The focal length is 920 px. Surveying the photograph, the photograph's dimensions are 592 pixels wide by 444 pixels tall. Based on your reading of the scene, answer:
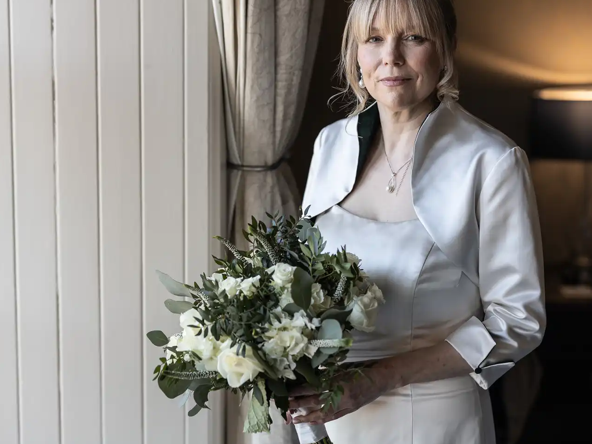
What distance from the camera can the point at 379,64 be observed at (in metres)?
1.93

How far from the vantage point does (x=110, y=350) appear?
2440 mm

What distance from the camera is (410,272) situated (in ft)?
6.23

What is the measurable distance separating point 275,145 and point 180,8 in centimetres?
44

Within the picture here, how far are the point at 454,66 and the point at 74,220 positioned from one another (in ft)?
3.48

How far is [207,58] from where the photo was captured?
93.3 inches

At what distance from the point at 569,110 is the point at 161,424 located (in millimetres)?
1519

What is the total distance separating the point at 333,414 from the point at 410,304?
276 mm

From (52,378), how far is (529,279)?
1298 mm

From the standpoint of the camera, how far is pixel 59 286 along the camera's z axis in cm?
241

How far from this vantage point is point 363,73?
6.48ft

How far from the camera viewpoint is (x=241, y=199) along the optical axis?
100.0 inches

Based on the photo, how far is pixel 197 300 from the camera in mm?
1744

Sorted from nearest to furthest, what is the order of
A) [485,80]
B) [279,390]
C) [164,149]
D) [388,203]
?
[279,390]
[388,203]
[164,149]
[485,80]

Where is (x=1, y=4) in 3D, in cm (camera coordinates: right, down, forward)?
(-75, -55, 231)

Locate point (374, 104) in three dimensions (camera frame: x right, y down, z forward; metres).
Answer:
(0.18, -0.27, 2.14)

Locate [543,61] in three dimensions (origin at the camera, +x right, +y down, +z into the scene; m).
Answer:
(0.75, -0.49, 2.81)

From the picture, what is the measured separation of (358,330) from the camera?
1.88 m

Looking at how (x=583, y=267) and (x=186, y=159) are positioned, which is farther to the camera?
(x=583, y=267)

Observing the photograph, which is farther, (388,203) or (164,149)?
(164,149)

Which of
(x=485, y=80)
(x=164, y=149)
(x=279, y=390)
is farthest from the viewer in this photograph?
(x=485, y=80)

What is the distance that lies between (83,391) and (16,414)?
0.19m

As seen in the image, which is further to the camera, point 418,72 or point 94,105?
point 94,105
